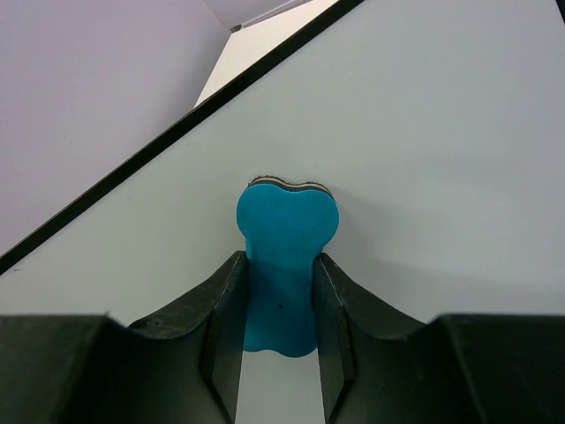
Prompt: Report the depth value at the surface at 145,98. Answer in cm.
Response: 66.6 cm

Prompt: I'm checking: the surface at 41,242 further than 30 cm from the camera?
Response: Nope

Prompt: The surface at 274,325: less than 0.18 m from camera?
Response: Yep

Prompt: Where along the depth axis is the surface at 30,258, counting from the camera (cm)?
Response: 15.1 cm

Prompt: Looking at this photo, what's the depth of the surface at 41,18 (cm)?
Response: 53.7 cm

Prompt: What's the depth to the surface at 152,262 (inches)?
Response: 6.2 in

